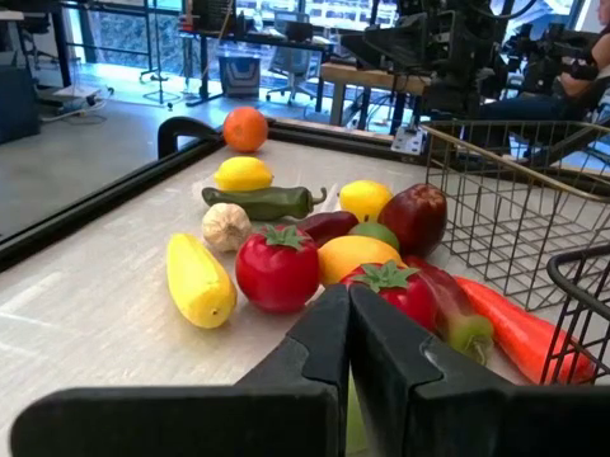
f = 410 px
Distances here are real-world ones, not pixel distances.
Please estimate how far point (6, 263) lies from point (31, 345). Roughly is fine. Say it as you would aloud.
Four inches
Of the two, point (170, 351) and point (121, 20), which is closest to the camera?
Point (170, 351)
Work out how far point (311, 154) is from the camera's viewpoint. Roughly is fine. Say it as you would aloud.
Twenty-eight inches
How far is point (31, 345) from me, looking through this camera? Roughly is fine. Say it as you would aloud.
Eleven inches
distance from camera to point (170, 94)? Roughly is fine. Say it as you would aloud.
One hundred eighty-three inches
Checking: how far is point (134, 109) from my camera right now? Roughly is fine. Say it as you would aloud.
One hundred sixty-two inches
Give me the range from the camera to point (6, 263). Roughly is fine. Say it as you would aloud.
Fourteen inches
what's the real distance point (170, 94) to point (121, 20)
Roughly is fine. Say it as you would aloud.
Thirty-eight inches
